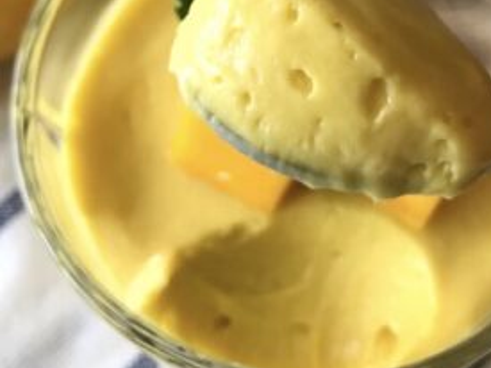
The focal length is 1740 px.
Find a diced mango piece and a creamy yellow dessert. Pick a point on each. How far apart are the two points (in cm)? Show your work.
Diced mango piece: at (224, 165), depth ~ 22.8 cm
Creamy yellow dessert: at (281, 227), depth ~ 22.8 cm
Gap in the image plane ~ 1.1 cm
Depth gap = 22.8 - 22.8 = 0.0 cm
Straight-line distance = sqrt(gap in the image plane**2 + depth gap**2) = sqrt(1.1**2 + 0.0**2) = 1.1 cm
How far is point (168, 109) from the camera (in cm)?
23.9
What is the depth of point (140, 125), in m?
0.238
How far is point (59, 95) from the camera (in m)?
0.245
